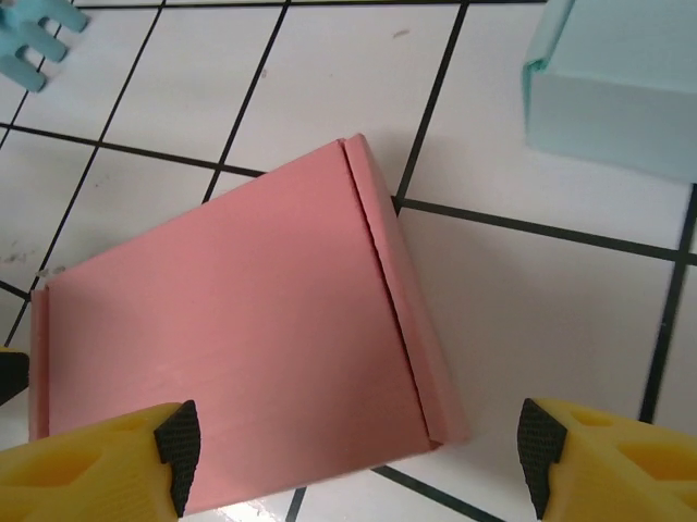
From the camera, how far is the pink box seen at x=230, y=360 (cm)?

The depth is 14.0 cm.

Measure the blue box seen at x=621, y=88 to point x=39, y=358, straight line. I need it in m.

Around 0.225 m, point to point.

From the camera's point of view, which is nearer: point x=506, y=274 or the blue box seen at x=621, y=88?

Should be the blue box seen at x=621, y=88.

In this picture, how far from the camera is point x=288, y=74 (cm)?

I'd estimate 22.1 cm.

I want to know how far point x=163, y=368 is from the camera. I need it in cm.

It's 14.9 cm away.

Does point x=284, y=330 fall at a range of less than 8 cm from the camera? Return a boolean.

False

